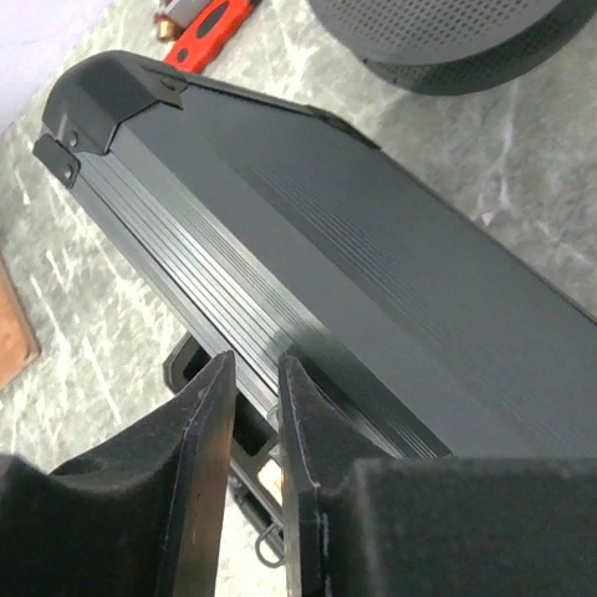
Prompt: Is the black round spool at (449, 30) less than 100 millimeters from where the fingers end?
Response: No.

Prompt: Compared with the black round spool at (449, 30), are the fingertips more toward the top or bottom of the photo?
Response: Bottom.

